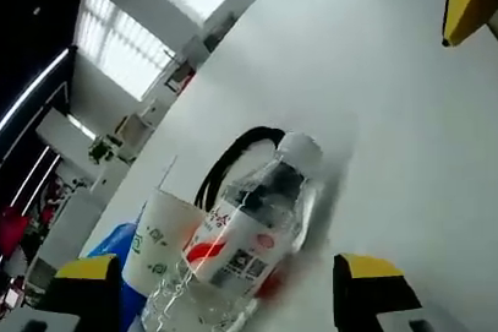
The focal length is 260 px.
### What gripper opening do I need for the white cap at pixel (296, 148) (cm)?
3.9

